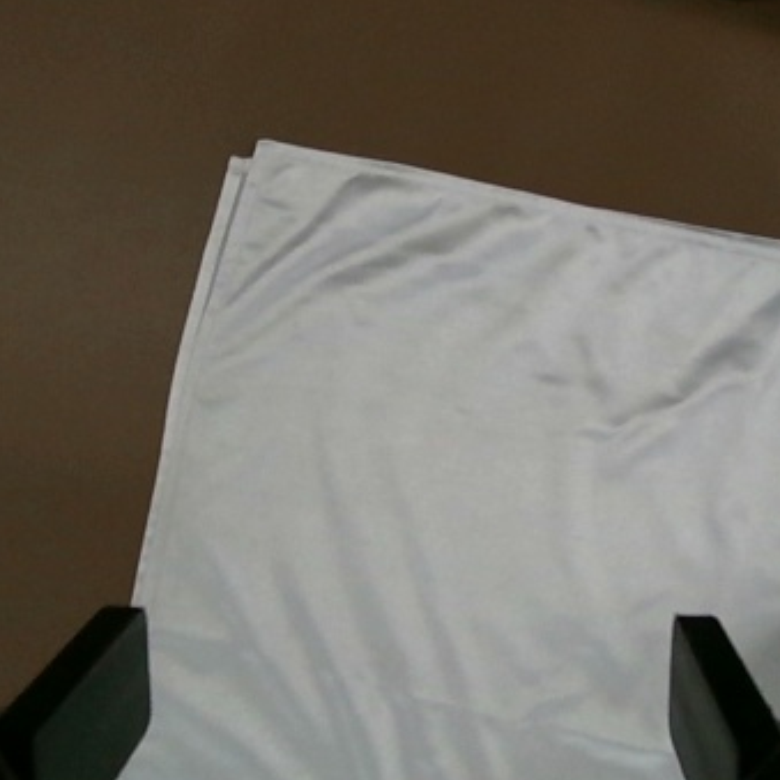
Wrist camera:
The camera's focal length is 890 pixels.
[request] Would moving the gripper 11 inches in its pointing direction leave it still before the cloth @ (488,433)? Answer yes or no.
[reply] Yes.
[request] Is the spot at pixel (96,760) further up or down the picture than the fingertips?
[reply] The spot at pixel (96,760) is further down in the picture.
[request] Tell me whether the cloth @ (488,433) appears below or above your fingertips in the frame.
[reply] In the frame, the cloth @ (488,433) is above the fingertips.
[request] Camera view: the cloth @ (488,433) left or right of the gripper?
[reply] Confirmed: right.
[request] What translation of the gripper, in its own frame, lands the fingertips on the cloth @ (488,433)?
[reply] Shift 0.9 inches right, 2.1 inches down and 17.0 inches forward.
